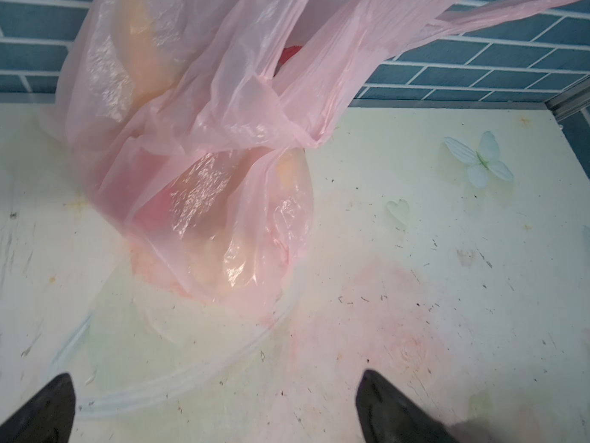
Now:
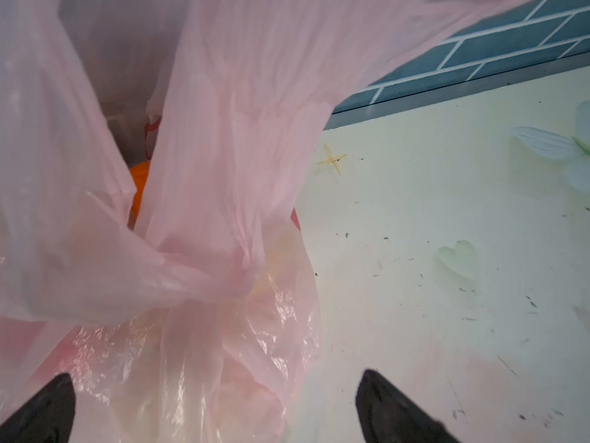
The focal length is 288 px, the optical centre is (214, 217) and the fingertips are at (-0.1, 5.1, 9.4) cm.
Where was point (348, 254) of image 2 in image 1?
[331, 193]
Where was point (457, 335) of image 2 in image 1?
[390, 254]
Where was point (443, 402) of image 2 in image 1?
[376, 290]
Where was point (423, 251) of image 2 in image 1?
[378, 201]
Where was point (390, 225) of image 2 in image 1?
[360, 179]
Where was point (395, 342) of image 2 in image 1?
[354, 252]
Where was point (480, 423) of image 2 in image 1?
[395, 304]
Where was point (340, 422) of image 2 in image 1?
[315, 292]
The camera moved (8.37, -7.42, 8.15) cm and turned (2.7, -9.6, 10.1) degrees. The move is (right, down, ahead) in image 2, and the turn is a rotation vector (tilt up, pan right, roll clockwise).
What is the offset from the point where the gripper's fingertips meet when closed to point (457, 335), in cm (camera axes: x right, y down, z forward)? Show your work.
In image 1: (390, 254)
Lens distortion: small
With the camera's turn undone = (390, 254) rotated by (-2.7, 9.6, -10.1) degrees = (471, 233)
Shift in y = 233 - 335 = -102 px
Pixels from centre = 233 - 217 = 16 px
Depth = (focal length * move down - pixels from centre * move ahead) / shift = (288 * (-7.42) - 16 * 8.15) / (-102) = (-2136.96 - 130.4) / (-102) = -2267.36 / (-102) = 22.2 cm
Right of the camera ~ 18.9 cm
Down from the camera ~ 8.5 cm
Offset = (right, down, depth) - fingertips = (18.9, 8.5, 22.2) - (-0.1, 5.1, 9.4) = (19.0, 3.4, 12.8) cm
If I closed now, would that point be between the fingertips? no
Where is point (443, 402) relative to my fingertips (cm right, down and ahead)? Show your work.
In image 1: (376, 290)
Lens distortion: small
With the camera's turn undone = (376, 290) rotated by (-2.7, 9.6, -10.1) degrees = (463, 276)
Shift in y = 276 - 402 = -126 px
Pixels from centre = 276 - 217 = 59 px
Depth = (focal length * move down - pixels from centre * move ahead) / shift = (288 * (-7.42) - 59 * 8.15) / (-126) = (-2136.96 - 480.85) / (-126) = -2617.81 / (-126) = 20.8 cm
Right of the camera ~ 16.7 cm
Down from the camera ~ 12.4 cm
Offset = (right, down, depth) - fingertips = (16.7, 12.4, 20.8) - (-0.1, 5.1, 9.4) = (16.8, 7.3, 11.4) cm
If I closed now, would that point be between the fingertips? no
